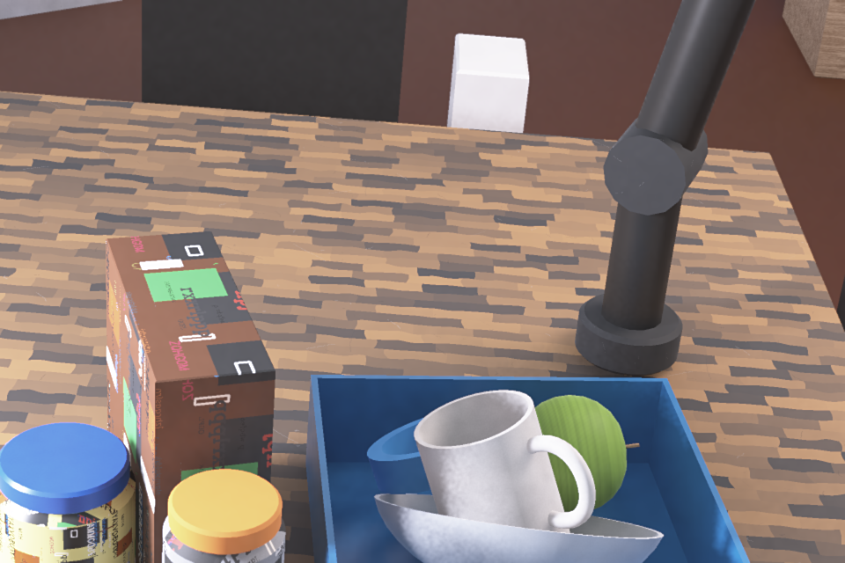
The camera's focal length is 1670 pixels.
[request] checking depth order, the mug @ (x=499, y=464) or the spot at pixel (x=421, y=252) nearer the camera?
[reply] the mug @ (x=499, y=464)
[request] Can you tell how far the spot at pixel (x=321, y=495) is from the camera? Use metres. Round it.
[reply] 1.1 m
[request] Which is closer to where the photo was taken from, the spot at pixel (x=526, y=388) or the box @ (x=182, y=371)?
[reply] the box @ (x=182, y=371)
